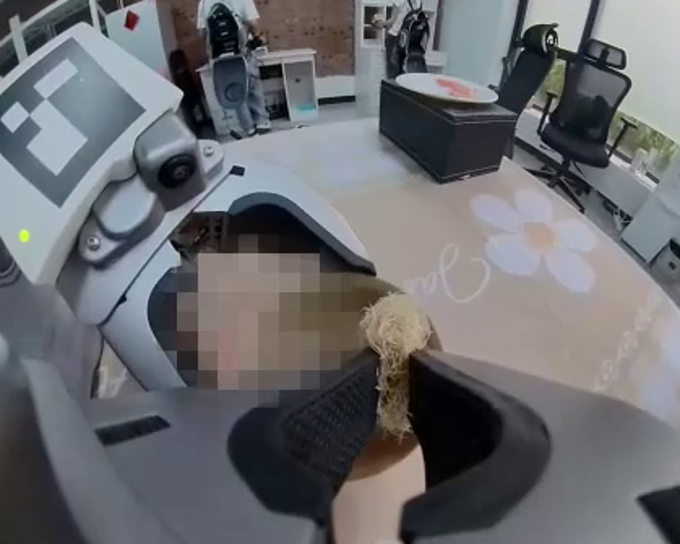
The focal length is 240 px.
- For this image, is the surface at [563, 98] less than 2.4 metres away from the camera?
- yes
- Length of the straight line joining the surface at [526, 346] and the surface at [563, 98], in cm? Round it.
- 221 centimetres
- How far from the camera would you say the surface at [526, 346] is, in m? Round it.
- 0.16 metres
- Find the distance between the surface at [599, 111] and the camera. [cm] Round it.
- 87 centimetres
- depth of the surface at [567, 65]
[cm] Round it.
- 90 centimetres
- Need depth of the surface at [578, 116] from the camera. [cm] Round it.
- 102 centimetres
